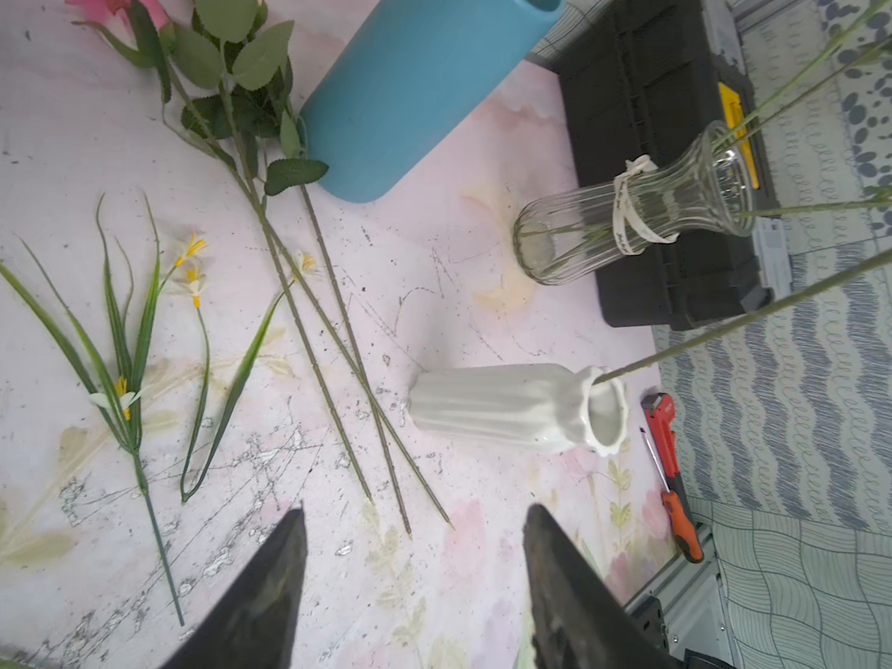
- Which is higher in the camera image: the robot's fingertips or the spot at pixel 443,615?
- In the camera image, the robot's fingertips appear higher than the spot at pixel 443,615.
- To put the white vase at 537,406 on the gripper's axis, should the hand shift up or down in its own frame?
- Move down.
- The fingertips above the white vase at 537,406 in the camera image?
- No.
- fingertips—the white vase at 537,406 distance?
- Around 179 millimeters to the white vase at 537,406.
